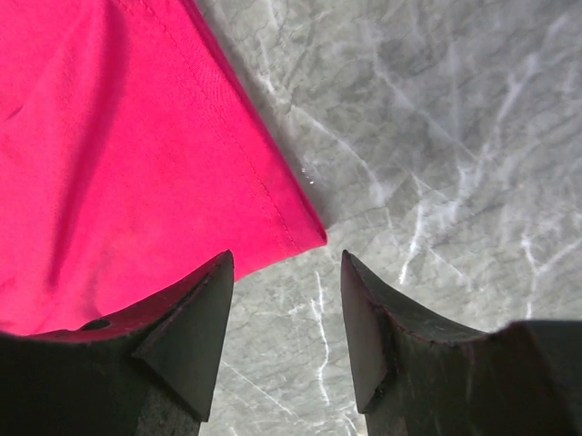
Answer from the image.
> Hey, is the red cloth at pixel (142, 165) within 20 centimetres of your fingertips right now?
yes
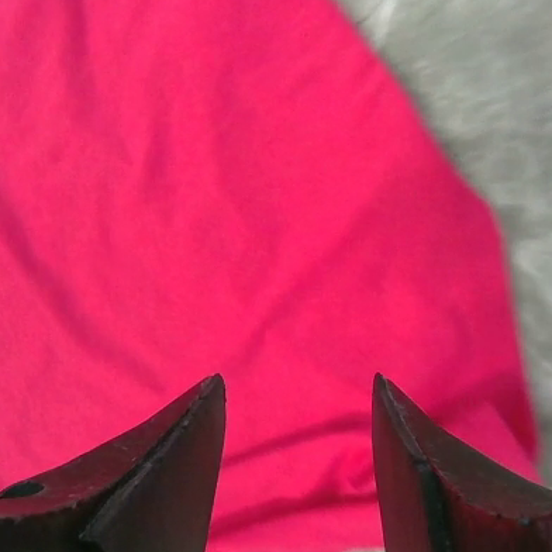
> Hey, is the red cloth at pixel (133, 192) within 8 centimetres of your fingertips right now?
no
